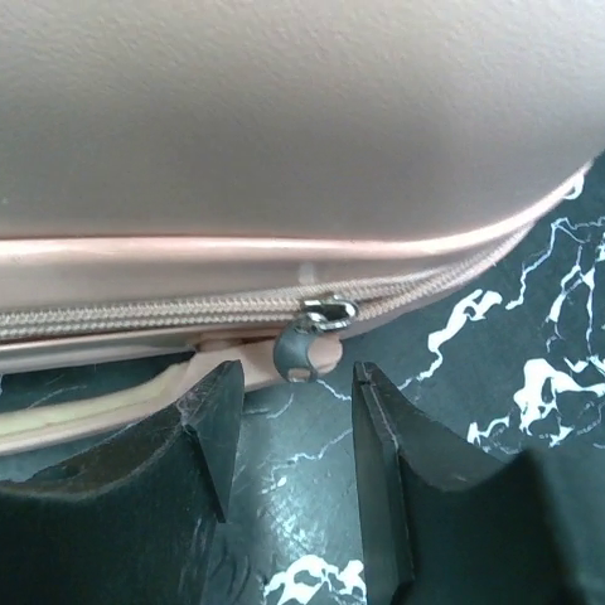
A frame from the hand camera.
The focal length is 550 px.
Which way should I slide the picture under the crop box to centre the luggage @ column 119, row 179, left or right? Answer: right
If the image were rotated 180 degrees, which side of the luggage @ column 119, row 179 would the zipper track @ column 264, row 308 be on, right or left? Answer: left
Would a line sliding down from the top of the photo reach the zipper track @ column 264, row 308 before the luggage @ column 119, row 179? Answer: no
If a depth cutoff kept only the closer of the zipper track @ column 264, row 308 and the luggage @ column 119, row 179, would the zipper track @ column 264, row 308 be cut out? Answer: yes
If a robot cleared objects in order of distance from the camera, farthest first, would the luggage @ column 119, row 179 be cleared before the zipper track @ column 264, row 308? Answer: no
